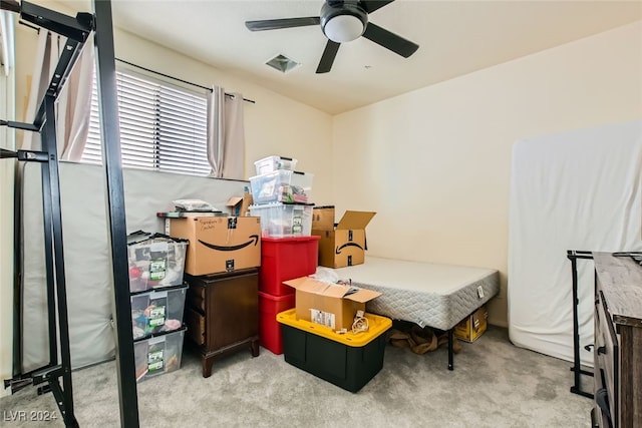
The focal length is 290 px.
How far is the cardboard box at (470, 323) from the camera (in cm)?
252.7
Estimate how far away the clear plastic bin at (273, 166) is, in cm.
252.9
